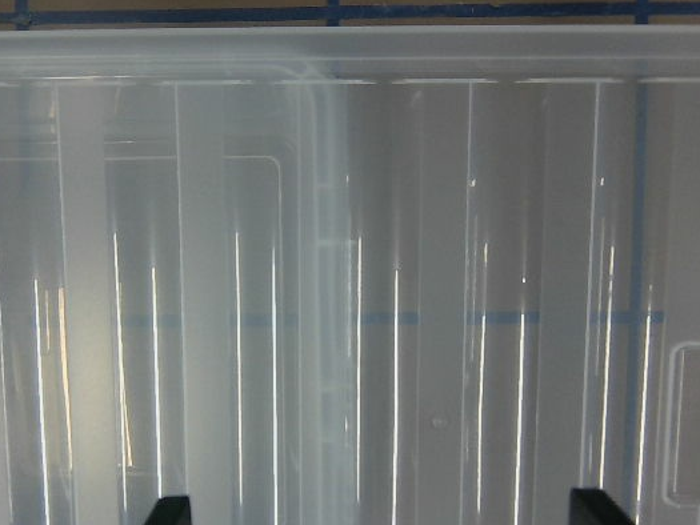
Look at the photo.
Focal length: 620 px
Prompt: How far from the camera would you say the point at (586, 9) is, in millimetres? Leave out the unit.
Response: 485

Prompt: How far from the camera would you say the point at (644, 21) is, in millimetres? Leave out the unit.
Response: 487

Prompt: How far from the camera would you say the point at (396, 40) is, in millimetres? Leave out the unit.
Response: 309

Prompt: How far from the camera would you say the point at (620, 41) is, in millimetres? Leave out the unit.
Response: 300

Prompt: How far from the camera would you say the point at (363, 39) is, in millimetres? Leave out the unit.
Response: 309

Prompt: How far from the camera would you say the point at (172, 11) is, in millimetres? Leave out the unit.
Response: 482

